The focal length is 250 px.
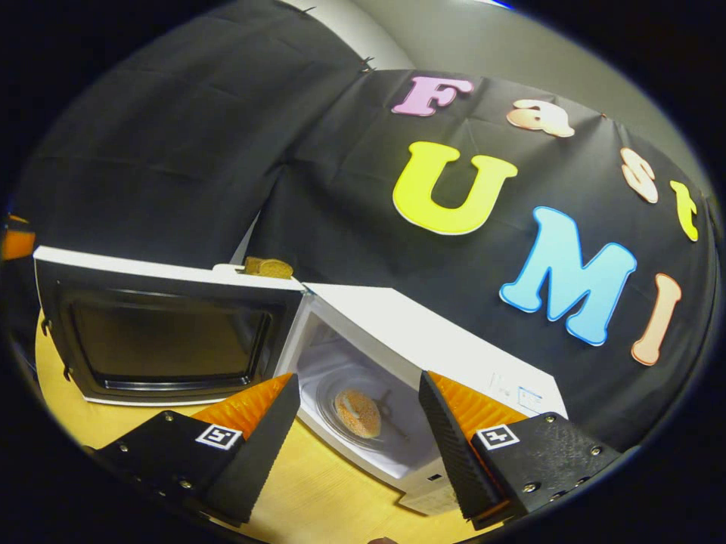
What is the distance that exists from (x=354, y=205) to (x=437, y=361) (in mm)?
679

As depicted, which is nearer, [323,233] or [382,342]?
[382,342]

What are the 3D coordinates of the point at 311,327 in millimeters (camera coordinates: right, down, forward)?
(-76, 94, 348)

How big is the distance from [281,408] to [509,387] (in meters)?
0.254

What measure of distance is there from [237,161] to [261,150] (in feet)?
0.380

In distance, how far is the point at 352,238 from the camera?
31.75 inches

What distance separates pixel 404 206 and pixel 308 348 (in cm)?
53.9

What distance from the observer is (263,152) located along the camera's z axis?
89.2 cm

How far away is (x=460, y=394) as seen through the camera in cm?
10.7

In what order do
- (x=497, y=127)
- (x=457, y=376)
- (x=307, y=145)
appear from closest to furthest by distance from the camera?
1. (x=457, y=376)
2. (x=497, y=127)
3. (x=307, y=145)

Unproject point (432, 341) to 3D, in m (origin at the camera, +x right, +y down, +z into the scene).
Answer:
(0.091, 0.102, 0.295)

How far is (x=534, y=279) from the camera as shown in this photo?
51.9 centimetres

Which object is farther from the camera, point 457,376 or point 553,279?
point 553,279

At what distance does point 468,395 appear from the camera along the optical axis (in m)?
0.105

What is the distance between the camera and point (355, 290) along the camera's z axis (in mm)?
405

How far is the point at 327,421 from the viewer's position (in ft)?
1.020

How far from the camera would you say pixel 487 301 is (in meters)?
0.588

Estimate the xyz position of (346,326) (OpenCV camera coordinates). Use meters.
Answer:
(-0.019, 0.071, 0.276)

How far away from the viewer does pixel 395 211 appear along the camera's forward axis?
73.5cm

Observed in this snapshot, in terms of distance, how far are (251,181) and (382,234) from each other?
2.077 feet

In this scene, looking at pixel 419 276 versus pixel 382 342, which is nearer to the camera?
pixel 382 342

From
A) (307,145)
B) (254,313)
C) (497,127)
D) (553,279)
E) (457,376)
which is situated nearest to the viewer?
(457,376)

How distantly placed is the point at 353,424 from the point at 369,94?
139.8 centimetres
